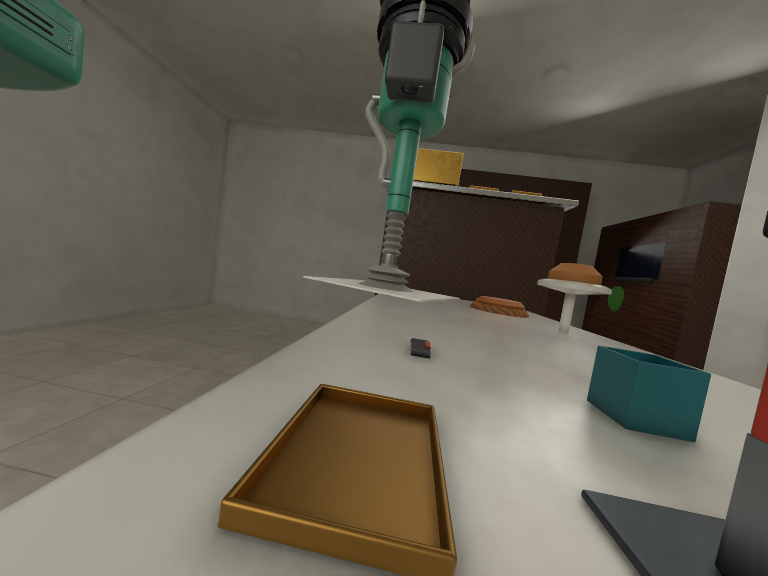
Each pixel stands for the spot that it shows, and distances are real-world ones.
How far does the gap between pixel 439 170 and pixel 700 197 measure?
4107 millimetres

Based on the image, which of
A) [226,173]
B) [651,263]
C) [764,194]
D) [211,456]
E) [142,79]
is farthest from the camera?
[226,173]

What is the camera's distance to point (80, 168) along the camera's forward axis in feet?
9.483

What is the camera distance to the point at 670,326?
2657 millimetres

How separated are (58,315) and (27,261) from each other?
1.994 ft

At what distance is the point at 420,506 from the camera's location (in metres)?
0.200

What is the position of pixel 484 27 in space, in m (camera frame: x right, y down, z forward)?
(0.840, -2.178, 2.350)

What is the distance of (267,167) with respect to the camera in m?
4.839

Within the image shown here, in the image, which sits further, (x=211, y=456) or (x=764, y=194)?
(x=764, y=194)

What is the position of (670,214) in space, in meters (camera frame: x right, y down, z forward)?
(2.901, -0.744, 2.846)

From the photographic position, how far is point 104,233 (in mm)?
3203

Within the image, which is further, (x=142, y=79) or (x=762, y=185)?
(x=142, y=79)

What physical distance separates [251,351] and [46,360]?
4.794ft

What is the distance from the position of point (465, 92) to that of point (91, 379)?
4.331 m

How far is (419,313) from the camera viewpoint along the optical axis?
120.1cm

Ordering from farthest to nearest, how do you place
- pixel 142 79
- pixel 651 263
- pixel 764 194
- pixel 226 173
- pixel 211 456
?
1. pixel 226 173
2. pixel 142 79
3. pixel 651 263
4. pixel 764 194
5. pixel 211 456

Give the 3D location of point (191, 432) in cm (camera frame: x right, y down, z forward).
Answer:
(-16.9, 12.7, 24.7)

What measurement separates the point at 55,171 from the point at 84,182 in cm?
24.3

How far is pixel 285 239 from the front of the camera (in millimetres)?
4872

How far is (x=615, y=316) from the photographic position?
3.380 metres

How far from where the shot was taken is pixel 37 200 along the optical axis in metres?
2.608

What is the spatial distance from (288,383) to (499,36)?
3.264 meters

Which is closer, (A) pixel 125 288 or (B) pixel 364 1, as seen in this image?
(B) pixel 364 1
